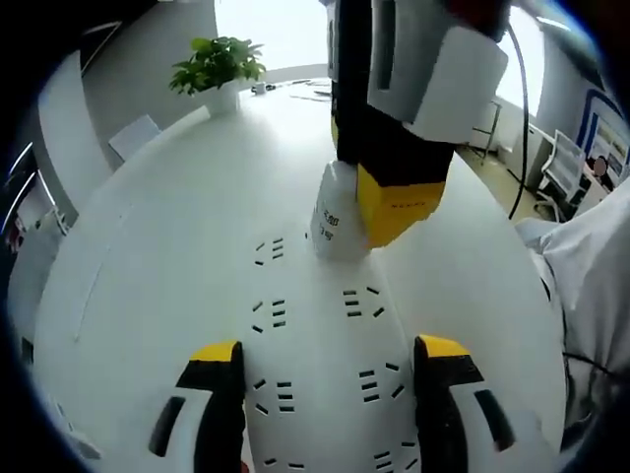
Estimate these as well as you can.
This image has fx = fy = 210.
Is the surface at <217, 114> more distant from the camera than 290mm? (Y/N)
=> Y
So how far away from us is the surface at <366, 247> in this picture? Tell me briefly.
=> About 128mm from the camera.
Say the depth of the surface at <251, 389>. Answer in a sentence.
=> Its depth is about 82mm.
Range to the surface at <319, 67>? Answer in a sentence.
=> Its depth is about 1463mm.
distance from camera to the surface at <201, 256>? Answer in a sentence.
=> The depth is 174mm.
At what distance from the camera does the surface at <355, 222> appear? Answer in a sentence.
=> Its depth is about 118mm.
